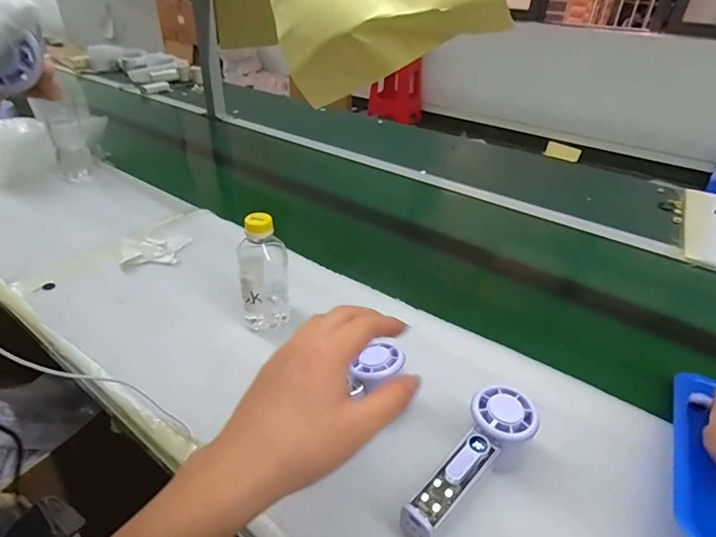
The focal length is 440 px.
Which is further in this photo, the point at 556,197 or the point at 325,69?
the point at 556,197

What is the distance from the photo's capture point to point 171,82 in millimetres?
1672

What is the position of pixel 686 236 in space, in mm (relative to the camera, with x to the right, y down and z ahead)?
(595, -58, 796)

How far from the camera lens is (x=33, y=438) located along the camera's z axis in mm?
824

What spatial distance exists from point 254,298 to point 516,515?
13.71 inches

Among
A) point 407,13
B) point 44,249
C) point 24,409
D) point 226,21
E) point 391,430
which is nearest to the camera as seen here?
point 407,13

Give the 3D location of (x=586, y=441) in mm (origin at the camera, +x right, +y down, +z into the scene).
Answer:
(234, 178, 451)

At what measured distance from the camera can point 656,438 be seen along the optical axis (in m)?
0.441

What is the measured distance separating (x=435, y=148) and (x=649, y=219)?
59.5 cm

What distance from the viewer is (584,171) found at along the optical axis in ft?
3.966

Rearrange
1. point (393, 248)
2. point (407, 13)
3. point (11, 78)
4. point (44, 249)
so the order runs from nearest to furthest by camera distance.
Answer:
point (11, 78) < point (407, 13) < point (393, 248) < point (44, 249)

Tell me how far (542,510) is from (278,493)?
281 millimetres

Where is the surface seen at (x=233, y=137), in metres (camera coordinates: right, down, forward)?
(-0.399, -0.421, 1.413)

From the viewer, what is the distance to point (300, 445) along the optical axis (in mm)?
251

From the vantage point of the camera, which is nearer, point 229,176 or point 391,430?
point 391,430

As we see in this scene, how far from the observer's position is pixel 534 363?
21.06 inches

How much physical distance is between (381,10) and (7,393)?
3.282ft

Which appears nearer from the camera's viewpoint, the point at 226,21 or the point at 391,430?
the point at 391,430

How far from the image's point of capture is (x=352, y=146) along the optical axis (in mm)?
1464

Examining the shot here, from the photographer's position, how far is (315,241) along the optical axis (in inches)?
31.16

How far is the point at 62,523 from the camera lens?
0.816 ft

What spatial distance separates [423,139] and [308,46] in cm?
93.5

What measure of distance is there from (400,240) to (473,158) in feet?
2.344
